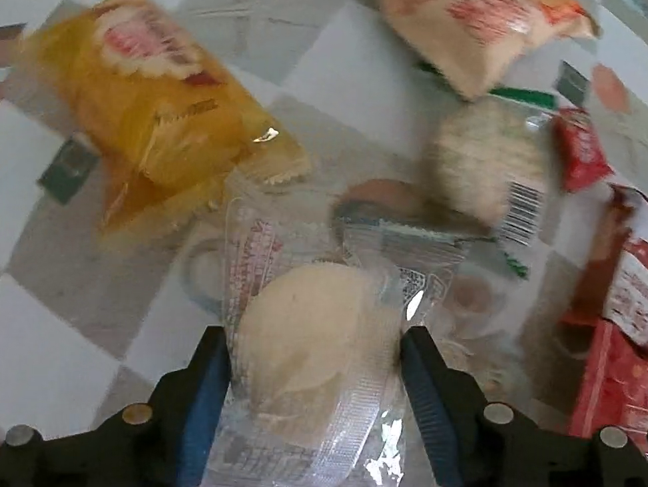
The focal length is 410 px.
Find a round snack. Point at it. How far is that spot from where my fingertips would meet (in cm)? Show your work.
Where the fingertips would meet: pixel (312, 339), depth ~ 13.1 cm
Round snack: pixel (320, 328), depth ~ 9.9 cm
Forward = object depth - fingertip depth = 9.9 - 13.1 = -3.2 cm
Right of the fingertips ~ 0.2 cm
Down from the fingertips ~ -1.1 cm
Distance = sqrt(forward**2 + right**2 + down**2) = sqrt((-3.2)**2 + 0.2**2 + (-1.1)**2) = 3.4 cm
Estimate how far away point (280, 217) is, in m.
0.141
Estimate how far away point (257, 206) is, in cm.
14.0
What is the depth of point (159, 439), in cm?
7.1
